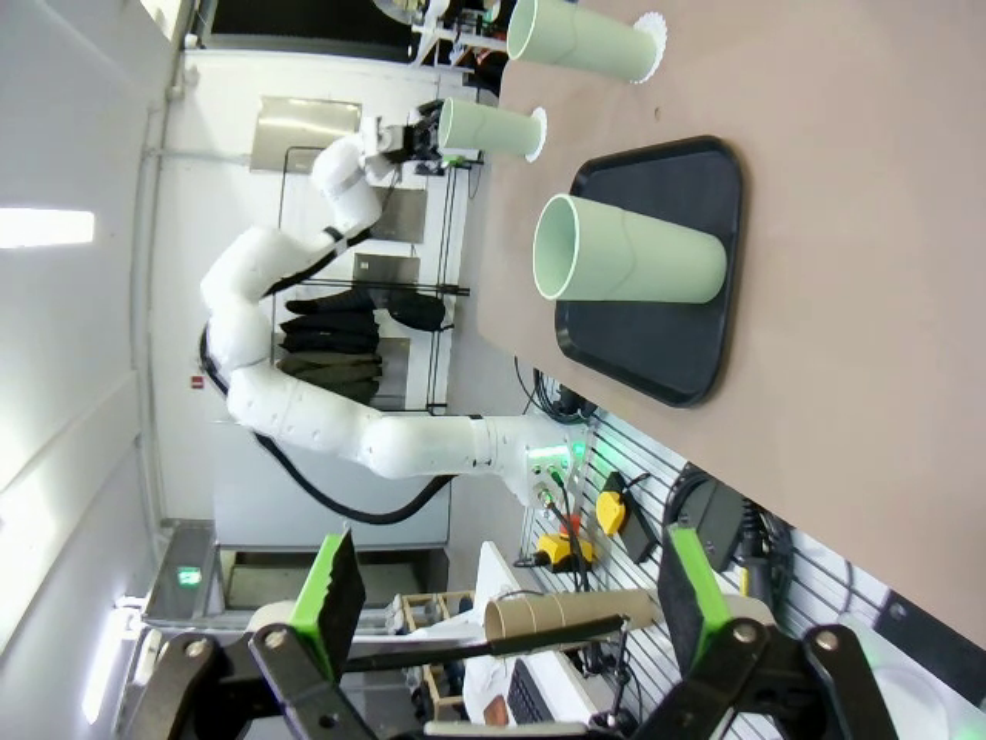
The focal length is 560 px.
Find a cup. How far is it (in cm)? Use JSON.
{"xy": [596, 253], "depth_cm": 41.5}
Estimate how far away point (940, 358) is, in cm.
27.1
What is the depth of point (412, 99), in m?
4.017
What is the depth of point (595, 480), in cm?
96.7
